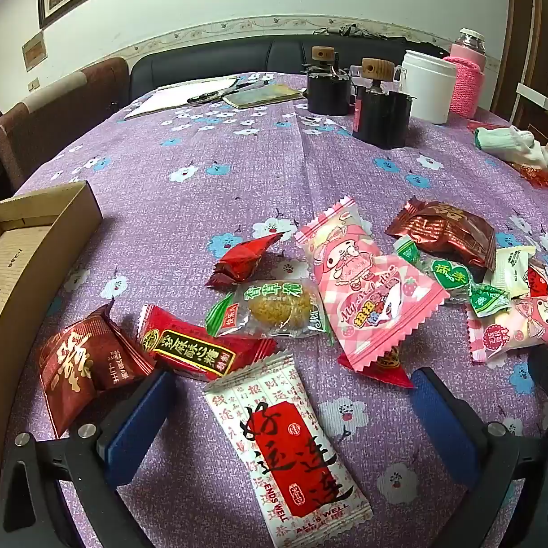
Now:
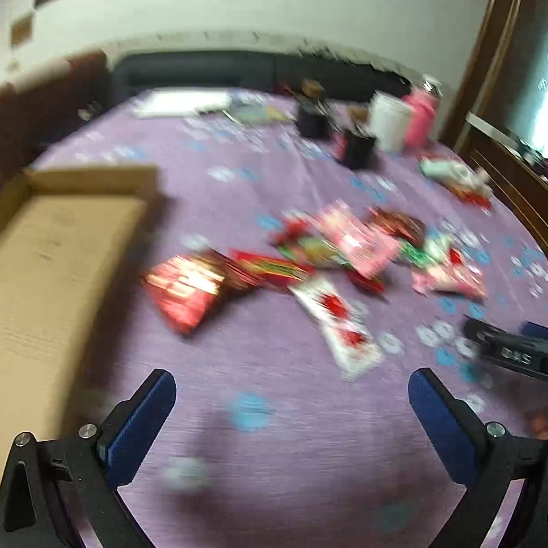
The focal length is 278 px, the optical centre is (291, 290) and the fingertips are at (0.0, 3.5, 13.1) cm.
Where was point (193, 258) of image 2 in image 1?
[76, 328]
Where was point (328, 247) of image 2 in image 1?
[302, 295]
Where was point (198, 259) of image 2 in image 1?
[76, 333]
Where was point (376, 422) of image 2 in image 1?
out of view
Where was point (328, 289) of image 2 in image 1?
[285, 387]
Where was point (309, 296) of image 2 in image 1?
[232, 412]
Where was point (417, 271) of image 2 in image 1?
[476, 322]
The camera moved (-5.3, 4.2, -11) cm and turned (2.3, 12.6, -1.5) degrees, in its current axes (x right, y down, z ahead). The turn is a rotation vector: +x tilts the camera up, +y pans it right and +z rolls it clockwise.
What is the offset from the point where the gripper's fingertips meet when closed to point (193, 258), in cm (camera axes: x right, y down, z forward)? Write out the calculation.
Match in image 1: (76, 328)
Lens distortion: too large to triangulate
Estimated depth ≈ 18.2 cm
Right of the camera ≈ -6.8 cm
Down from the camera ≈ -2.2 cm
Offset = (right, down, depth) - fingertips = (-6.8, -2.2, 18.2) - (0.0, 3.5, 13.1) = (-6.8, -5.7, 5.1) cm
Between the fingers? no
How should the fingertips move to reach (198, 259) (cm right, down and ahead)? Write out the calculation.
Match in image 1: (76, 333)
Lens distortion: too large to triangulate
Estimated depth ≈ 18.2 cm
Right of the camera ≈ -6.4 cm
Down from the camera ≈ -2.1 cm
Offset = (right, down, depth) - fingertips = (-6.4, -2.1, 18.2) - (0.0, 3.5, 13.1) = (-6.4, -5.6, 5.1) cm
Between the fingers? no
